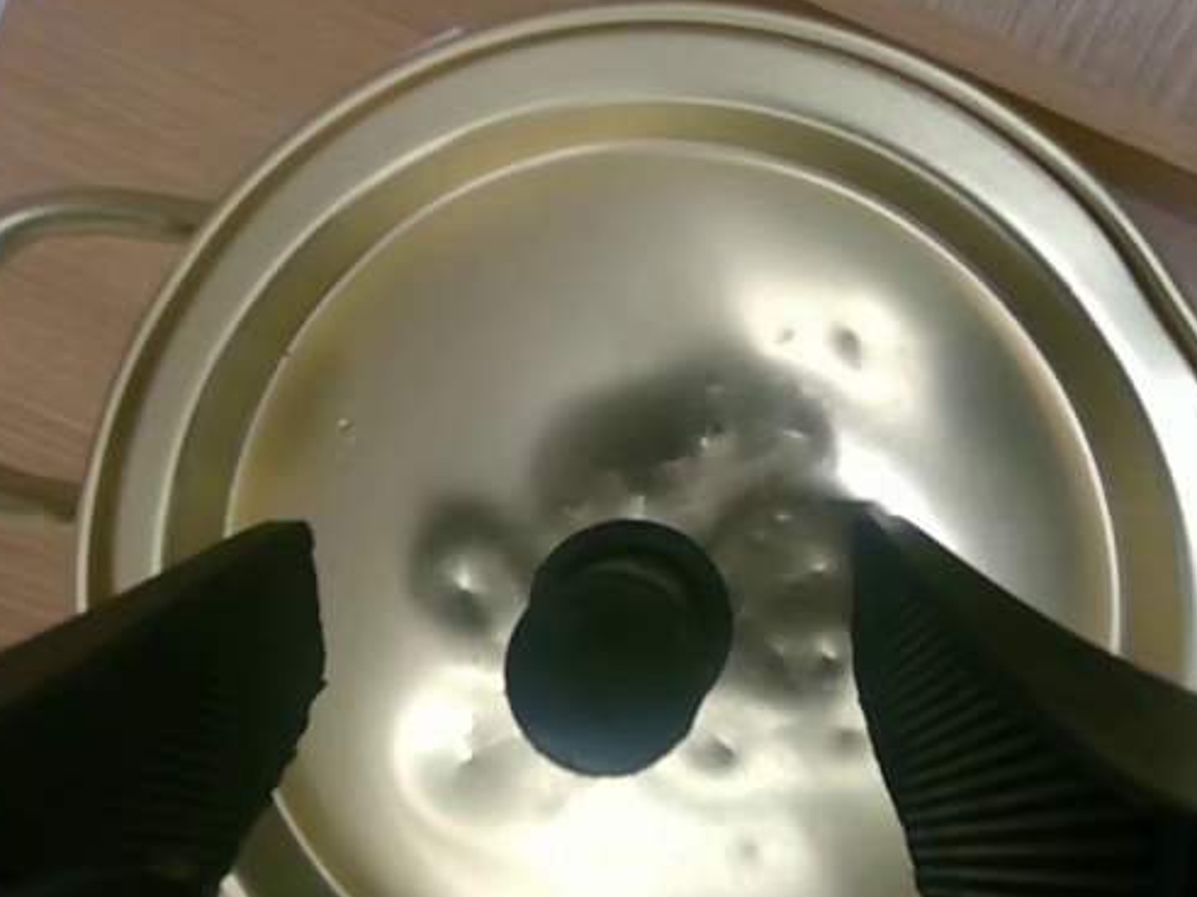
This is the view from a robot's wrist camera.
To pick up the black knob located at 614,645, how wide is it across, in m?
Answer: ~0.024 m
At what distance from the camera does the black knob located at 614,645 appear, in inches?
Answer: ~4.1 in
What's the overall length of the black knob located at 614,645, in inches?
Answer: ~1.3 in
